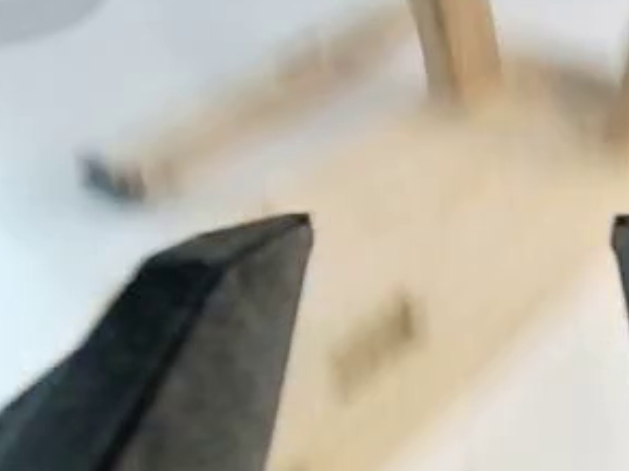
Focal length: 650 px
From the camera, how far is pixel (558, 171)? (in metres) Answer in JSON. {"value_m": 0.242}
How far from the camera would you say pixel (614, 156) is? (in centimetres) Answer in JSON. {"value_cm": 23.9}
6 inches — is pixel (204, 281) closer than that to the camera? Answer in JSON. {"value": true}
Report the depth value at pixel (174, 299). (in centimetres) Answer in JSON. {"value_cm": 7.2}
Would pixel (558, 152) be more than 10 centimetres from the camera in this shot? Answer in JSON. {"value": true}
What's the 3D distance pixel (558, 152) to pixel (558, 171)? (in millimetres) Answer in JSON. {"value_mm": 12}
